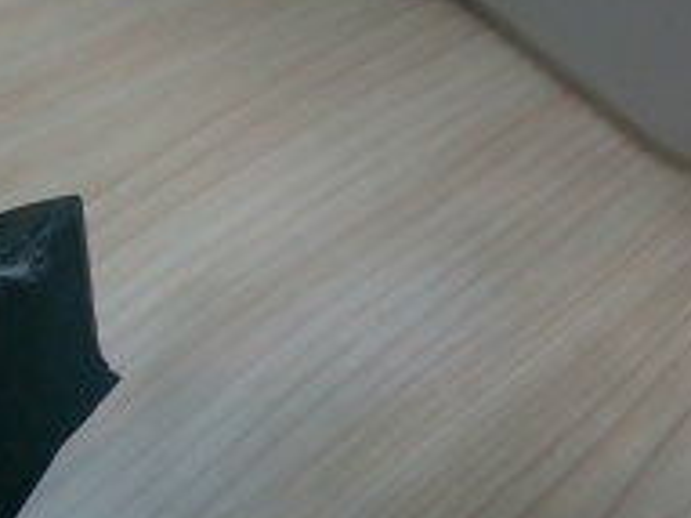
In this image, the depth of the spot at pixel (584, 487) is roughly 14.1 cm.
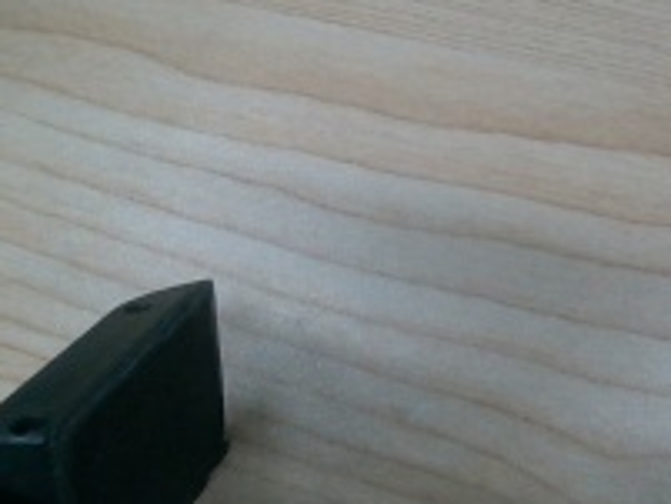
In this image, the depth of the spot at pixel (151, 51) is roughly 14.4 cm.
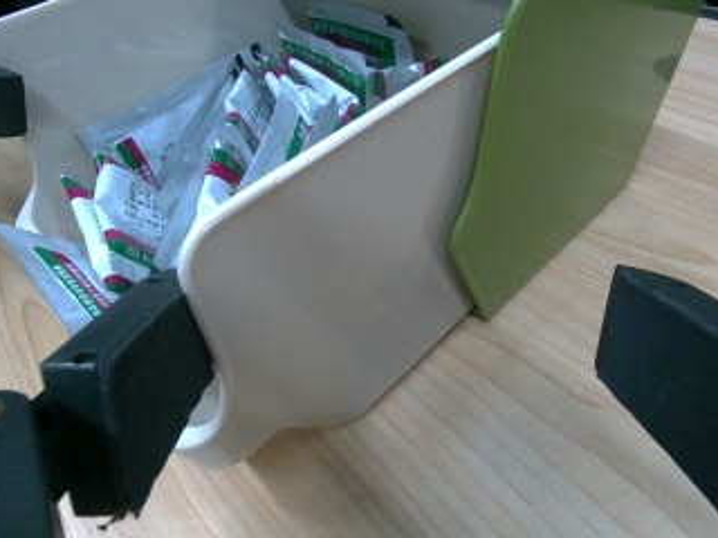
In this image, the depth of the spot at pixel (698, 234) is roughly 22.1 cm.
